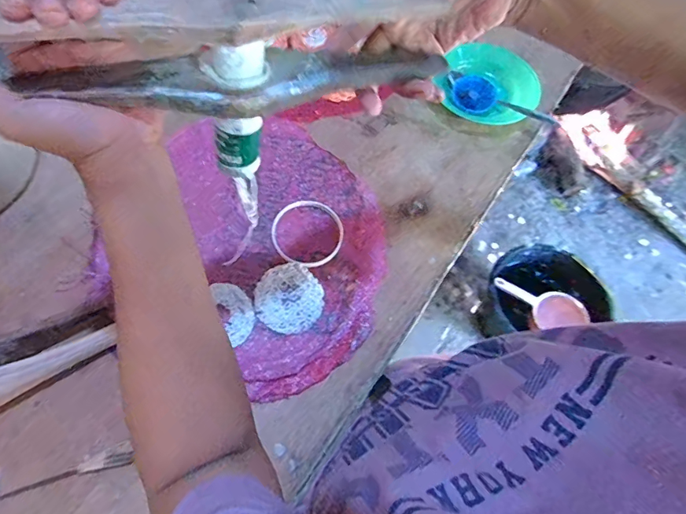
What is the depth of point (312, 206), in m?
0.56
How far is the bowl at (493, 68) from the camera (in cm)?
66.4
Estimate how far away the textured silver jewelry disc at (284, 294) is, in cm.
52.1
